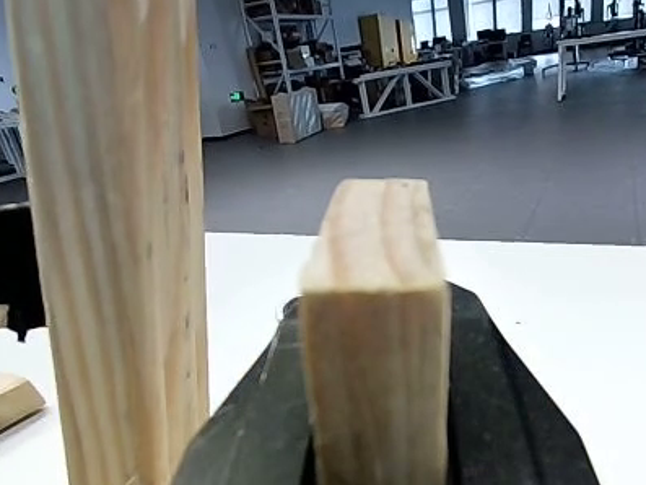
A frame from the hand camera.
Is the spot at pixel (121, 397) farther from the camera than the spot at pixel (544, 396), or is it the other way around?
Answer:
the spot at pixel (121, 397)
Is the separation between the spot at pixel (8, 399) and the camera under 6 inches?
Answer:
nope
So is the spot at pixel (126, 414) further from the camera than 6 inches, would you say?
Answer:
nope
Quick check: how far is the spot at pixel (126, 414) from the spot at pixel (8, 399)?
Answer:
9.3 inches
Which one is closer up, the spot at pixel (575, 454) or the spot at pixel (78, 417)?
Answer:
the spot at pixel (575, 454)
